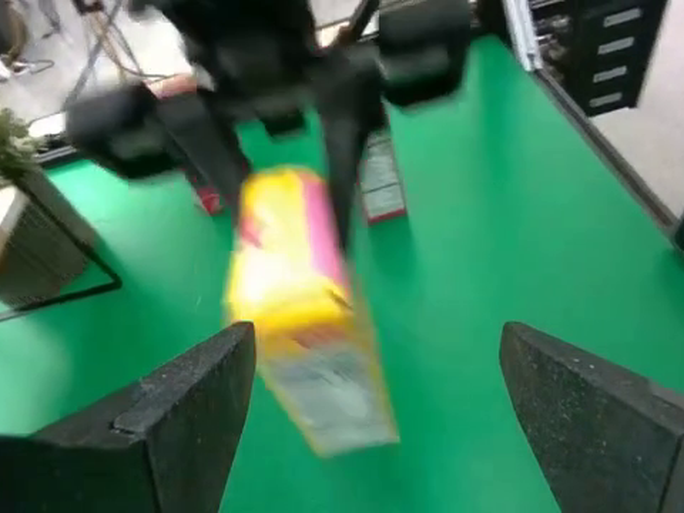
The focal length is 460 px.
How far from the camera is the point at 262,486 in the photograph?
12.75 inches

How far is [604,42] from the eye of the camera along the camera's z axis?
652 mm

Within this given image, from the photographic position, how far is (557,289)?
0.367m

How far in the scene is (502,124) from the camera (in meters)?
0.509

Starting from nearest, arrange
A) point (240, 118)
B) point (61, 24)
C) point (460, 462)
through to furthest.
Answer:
point (240, 118) → point (460, 462) → point (61, 24)

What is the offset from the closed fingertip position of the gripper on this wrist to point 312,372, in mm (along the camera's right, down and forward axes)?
(-20, 23, 63)

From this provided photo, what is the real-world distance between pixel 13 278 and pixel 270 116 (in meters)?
0.402

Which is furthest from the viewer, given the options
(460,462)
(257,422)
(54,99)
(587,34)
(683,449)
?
(54,99)

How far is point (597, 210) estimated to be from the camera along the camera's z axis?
0.406 metres

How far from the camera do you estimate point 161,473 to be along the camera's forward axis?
2.44 inches

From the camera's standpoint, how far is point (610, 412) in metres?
0.070

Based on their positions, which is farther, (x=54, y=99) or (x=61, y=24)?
(x=61, y=24)

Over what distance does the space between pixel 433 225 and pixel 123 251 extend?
349 millimetres

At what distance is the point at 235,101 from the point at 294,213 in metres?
0.078

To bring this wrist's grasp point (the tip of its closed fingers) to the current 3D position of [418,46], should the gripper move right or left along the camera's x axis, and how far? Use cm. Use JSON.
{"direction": "right", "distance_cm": 2.4}

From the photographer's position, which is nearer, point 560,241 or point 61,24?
point 560,241

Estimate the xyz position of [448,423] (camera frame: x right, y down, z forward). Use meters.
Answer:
(0.074, 0.117, 0.321)

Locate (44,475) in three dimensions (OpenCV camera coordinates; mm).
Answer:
(-27, 20, 41)

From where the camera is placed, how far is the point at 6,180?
40.1 cm

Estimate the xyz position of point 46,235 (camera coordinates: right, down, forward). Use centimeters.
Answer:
(-30.8, -2.2, 47.4)

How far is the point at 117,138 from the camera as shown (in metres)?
0.211

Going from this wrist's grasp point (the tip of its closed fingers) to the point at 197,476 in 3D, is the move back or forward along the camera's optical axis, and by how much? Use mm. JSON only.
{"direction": "back", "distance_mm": 36}

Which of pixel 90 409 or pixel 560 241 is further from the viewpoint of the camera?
pixel 560 241

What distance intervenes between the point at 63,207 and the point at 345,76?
42.8cm

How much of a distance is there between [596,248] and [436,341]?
156 mm

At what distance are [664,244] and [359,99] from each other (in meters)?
0.308

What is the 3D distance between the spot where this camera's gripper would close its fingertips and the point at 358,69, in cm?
13.3
